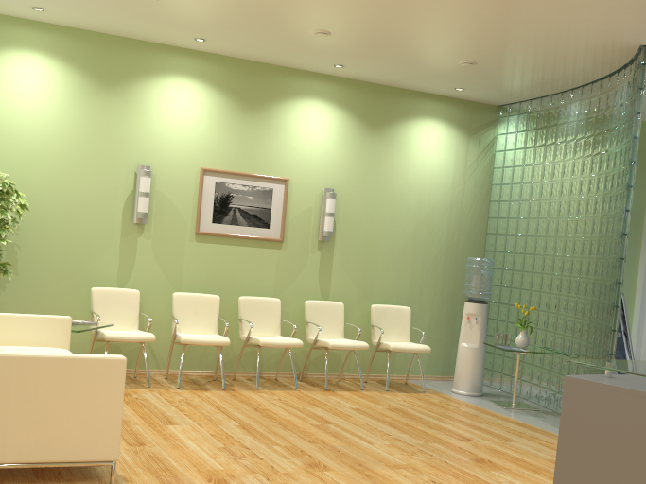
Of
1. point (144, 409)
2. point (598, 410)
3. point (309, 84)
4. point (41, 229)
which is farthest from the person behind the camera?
point (309, 84)

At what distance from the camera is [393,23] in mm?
7006

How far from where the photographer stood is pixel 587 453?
308cm

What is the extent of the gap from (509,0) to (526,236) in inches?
153

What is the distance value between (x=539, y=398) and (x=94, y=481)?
556cm

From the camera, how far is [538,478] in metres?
5.83

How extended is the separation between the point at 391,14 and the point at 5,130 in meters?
3.76

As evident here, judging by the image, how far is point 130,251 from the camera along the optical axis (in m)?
8.40

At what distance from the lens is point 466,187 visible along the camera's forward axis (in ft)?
33.2

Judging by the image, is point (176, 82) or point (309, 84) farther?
point (309, 84)

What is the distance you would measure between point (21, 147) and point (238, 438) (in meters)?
3.69

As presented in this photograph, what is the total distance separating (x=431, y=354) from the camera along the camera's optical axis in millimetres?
10006

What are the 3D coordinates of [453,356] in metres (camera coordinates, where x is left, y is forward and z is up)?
(-1.58, 10.14, -1.39)

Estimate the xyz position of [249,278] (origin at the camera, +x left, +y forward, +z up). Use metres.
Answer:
(0.79, 8.96, -0.39)

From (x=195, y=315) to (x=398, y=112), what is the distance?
332cm

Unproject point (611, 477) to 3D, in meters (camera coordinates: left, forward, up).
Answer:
(-1.03, 3.00, -0.85)

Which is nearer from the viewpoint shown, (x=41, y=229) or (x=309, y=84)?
(x=41, y=229)

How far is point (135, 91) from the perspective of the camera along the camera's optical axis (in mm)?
8376

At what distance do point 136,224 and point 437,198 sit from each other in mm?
3585

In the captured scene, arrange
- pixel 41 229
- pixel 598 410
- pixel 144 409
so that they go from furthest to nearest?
pixel 41 229, pixel 144 409, pixel 598 410

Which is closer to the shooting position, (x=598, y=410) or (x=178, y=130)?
(x=598, y=410)

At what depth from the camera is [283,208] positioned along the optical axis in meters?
9.10

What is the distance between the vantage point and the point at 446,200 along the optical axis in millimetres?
10015
